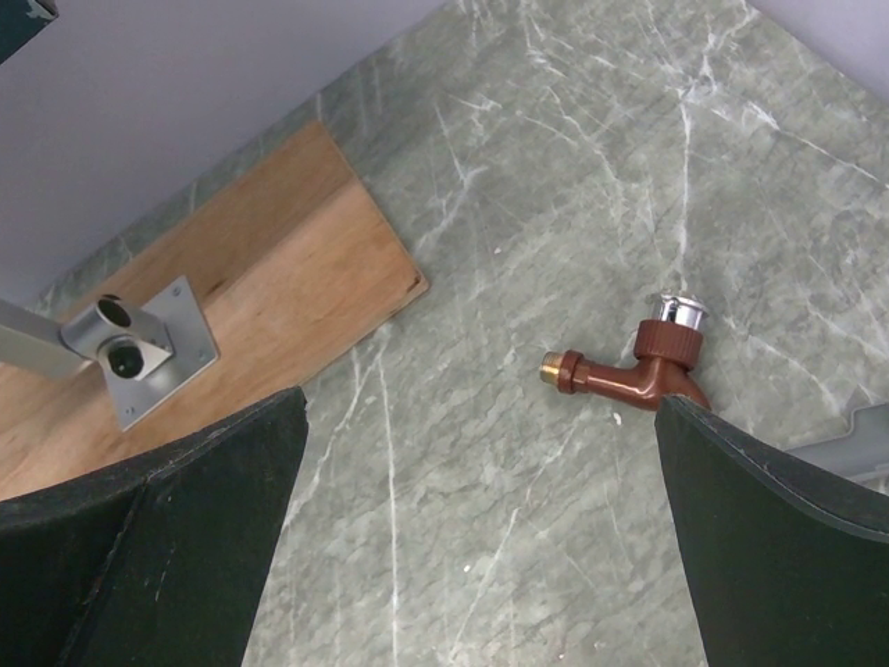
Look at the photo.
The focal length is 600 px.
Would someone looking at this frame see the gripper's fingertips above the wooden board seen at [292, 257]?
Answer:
no
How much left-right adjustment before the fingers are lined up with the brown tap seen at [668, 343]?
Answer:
right: 101 mm
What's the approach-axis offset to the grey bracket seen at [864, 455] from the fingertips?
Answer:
73 mm
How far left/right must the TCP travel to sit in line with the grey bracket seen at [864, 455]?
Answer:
right: 199 mm
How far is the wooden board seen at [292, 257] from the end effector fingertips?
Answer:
387 mm
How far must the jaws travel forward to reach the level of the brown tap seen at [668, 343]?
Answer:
135 mm
